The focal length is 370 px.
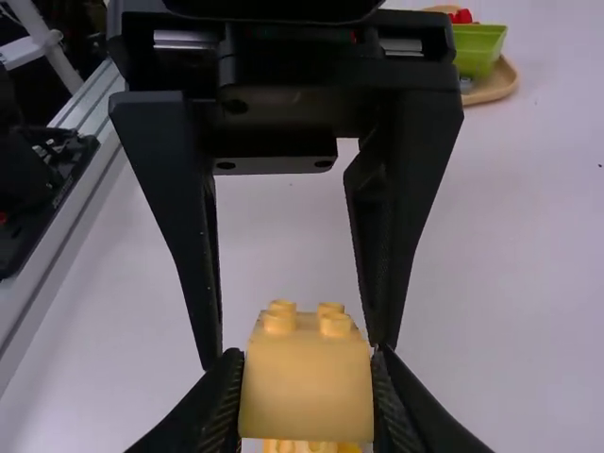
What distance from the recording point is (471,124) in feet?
1.223

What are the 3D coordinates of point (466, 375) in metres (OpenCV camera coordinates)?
(0.097, 0.085, 0.217)

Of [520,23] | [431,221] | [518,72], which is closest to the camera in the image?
[431,221]

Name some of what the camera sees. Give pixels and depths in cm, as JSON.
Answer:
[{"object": "yellow block", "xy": [306, 387], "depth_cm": 8.5}]

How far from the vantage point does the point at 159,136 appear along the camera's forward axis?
9.2cm

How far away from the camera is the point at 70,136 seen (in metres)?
0.422

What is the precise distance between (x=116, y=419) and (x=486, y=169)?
349 mm

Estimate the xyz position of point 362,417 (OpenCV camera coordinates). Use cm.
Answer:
(1.3, 4.2, 8.3)

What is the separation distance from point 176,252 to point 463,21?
523 mm

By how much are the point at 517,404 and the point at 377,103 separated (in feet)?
0.618

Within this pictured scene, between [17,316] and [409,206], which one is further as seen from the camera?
[17,316]

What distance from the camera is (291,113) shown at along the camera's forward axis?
0.362 feet

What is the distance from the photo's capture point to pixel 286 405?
83mm

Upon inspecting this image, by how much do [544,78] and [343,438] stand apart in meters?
0.458

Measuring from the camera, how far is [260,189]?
37.4 cm

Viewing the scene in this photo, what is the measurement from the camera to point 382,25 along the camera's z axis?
106 millimetres

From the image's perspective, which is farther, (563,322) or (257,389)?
(563,322)

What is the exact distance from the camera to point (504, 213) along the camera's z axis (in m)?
0.289
